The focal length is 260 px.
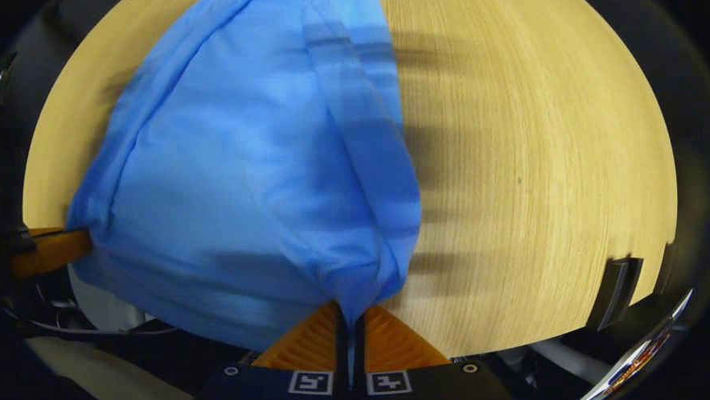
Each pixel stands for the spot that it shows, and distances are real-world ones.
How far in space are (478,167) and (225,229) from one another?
166mm

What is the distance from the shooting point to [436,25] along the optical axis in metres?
0.163

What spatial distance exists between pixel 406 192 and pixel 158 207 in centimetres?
17.1

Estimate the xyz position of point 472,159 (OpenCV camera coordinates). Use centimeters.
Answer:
(7.5, -2.9, 15.2)

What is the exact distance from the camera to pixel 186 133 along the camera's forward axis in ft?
0.496

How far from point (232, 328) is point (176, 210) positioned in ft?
0.330

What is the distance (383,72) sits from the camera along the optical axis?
0.153 meters

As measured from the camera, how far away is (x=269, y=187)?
147 millimetres

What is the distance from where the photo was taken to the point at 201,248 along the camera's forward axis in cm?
14.5

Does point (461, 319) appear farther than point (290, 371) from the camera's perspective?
Yes

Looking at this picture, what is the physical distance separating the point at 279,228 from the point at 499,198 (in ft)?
0.454

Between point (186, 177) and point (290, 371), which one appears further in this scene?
point (186, 177)

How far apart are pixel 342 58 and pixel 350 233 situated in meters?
0.128

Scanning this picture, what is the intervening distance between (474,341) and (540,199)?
0.121 meters

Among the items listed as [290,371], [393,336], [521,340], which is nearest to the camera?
[290,371]

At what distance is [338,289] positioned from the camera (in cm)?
13.5

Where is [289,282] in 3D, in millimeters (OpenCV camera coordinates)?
(-38, 56, 143)

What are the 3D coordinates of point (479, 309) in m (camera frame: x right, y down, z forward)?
(0.083, 0.082, 0.144)

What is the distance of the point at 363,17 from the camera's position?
6.23 inches

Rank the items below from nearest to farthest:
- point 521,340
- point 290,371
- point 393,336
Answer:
point 290,371 < point 393,336 < point 521,340

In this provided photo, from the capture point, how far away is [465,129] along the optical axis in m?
0.153

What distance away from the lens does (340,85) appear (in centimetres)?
14.6

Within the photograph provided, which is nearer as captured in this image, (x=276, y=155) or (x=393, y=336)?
(x=393, y=336)
